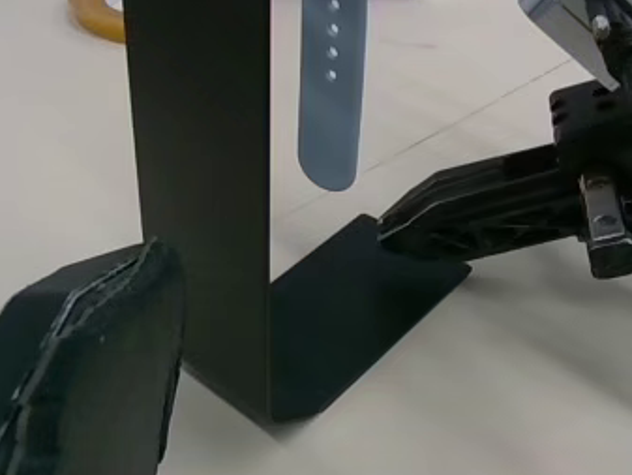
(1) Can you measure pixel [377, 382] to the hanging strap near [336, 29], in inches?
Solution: about 4.7 in
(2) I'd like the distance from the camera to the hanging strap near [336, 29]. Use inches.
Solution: about 7.8 in
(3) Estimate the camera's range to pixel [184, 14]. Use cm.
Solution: about 16.9 cm
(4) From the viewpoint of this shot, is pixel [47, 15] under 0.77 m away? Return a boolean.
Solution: true
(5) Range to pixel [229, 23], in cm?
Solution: about 16.0 cm
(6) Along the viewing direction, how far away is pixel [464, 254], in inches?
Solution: about 10.7 in
